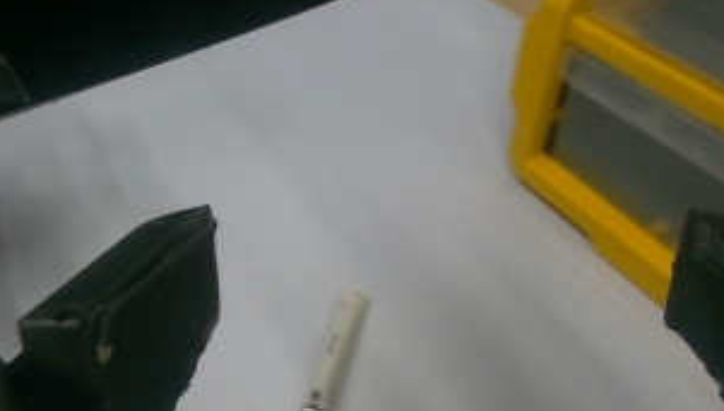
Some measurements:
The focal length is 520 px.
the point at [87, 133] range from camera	38.6 centimetres.
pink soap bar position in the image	Can't see any pink soap bar.
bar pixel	[333, 354]
